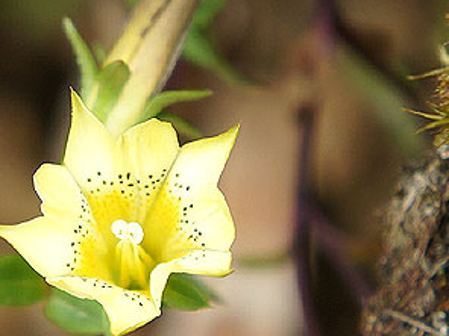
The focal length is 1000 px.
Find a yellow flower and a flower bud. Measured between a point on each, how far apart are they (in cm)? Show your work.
Yellow flower: at (129, 215), depth: about 9.7 cm
Flower bud: at (156, 31), depth: about 10.1 cm
Offset in the image plane: about 1.9 cm
Depth offset = 10.1 - 9.7 = 0.4 cm
Total distance = sqrt(offset in the image plane^2 + depth offset^2) = sqrt(1.9^2 + 0.4^2) = 1.9 cm
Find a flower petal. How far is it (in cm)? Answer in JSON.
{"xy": [119, 165], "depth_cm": 9.5}
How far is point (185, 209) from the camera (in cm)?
9.5
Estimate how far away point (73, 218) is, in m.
0.09
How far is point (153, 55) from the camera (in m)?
0.10
